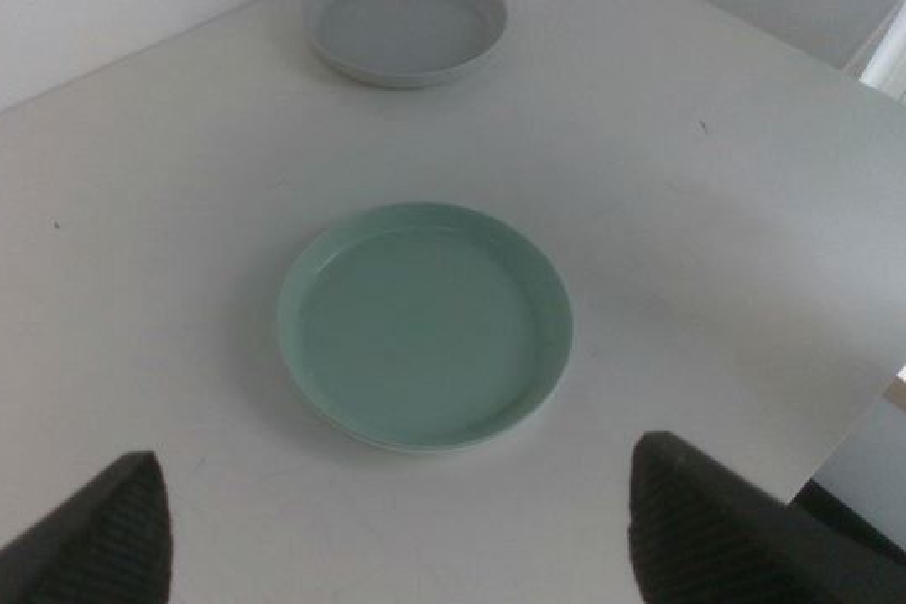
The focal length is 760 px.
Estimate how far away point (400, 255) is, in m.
0.518
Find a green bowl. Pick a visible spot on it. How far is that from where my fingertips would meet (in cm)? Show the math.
Where the fingertips would meet: pixel (407, 500), depth ≈ 11.9 cm
Green bowl: pixel (423, 322), depth ≈ 48.6 cm
Forward = object depth − fingertip depth = 48.6 − 11.9 = 36.7 cm
Right of the fingertips ≈ 2.3 cm
Down from the fingertips ≈ -1.8 cm
Distance = √(forward² + right² + down²) = √(36.7² + 2.3² + (-1.8)²) = 36.8 cm
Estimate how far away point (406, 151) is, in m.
0.616
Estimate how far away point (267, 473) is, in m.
0.436
